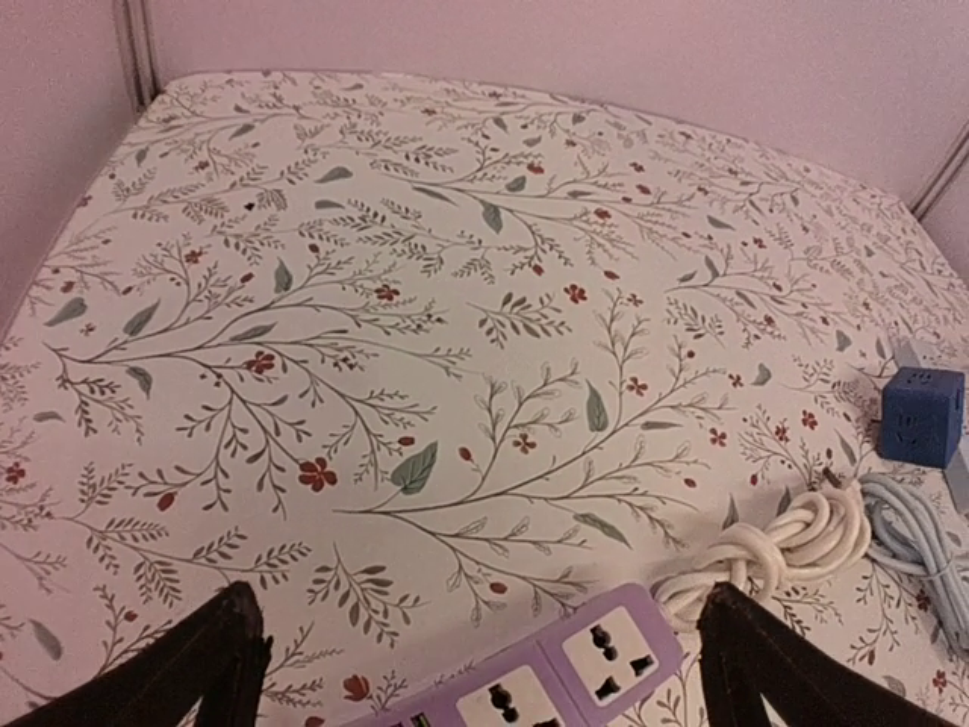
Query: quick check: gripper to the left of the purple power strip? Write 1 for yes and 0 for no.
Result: 1
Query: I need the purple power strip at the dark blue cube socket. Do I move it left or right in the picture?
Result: right
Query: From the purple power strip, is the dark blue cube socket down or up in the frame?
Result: up
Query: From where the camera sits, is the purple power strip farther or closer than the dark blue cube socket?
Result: closer
